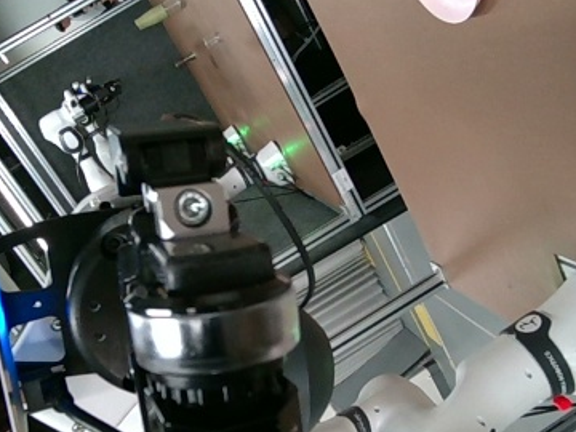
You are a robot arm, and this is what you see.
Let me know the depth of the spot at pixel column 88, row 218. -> Estimated at 0.259 m.
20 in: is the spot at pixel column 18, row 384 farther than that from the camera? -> Nope.
